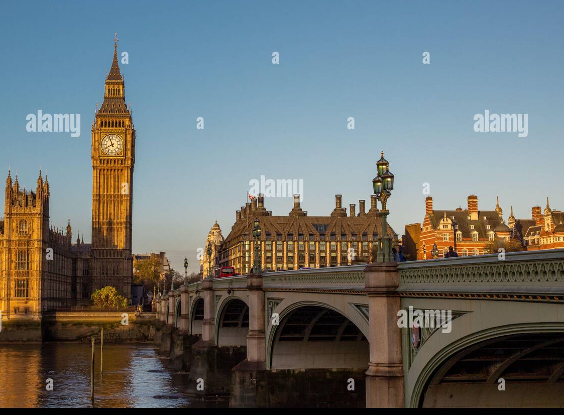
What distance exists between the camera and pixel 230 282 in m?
49.9

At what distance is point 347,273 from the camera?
25.0 metres

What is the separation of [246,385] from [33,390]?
2809 cm

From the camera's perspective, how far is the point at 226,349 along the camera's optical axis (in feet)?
178

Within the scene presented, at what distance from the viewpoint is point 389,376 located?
19.9 m

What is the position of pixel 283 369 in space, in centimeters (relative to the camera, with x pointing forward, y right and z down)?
(3847, 8, 853)

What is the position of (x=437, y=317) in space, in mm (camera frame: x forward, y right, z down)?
(17497, 3717, 2622)

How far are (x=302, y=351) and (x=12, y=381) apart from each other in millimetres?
36278

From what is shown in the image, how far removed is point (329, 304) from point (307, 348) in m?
11.5

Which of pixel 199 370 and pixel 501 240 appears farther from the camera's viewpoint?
pixel 199 370

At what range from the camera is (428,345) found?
713 inches

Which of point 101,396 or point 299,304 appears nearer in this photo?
point 299,304

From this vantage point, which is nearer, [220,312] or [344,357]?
[344,357]

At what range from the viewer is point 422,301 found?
60.8ft

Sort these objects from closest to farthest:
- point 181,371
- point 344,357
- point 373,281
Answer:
point 373,281 → point 344,357 → point 181,371

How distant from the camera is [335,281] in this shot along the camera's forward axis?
26373 millimetres

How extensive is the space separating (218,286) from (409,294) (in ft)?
121

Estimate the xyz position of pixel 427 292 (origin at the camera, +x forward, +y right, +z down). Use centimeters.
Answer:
(1789, 355, 208)

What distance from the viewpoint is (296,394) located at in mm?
37816

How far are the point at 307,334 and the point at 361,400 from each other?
14.0ft

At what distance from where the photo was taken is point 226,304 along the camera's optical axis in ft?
176

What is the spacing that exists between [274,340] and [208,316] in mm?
20656

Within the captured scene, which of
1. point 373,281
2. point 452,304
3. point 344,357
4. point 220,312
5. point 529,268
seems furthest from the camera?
point 220,312
